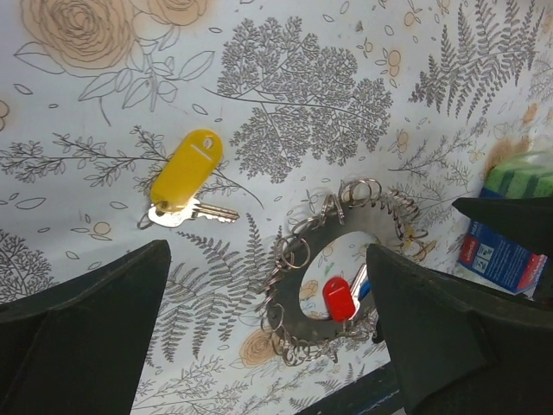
the yellow key at x=196, y=157 distance along gripper axis (mm) = 51
the red key at x=337, y=294 side relative to gripper (left/right) = right
tool tip to the red key at x=337, y=294 along axis (mm) = 45
the yellow key at x=196, y=157 lateral offset (mm; positive means right) = -37
